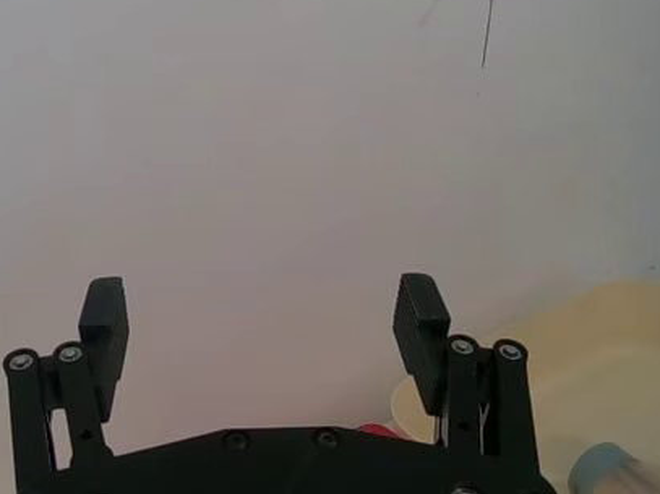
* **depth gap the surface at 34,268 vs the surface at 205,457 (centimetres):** 28
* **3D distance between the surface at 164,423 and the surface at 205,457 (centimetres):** 39
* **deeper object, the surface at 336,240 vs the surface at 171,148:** surface at 336,240
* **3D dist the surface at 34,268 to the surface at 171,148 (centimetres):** 12
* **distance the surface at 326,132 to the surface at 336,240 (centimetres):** 9
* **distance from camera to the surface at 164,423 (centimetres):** 48
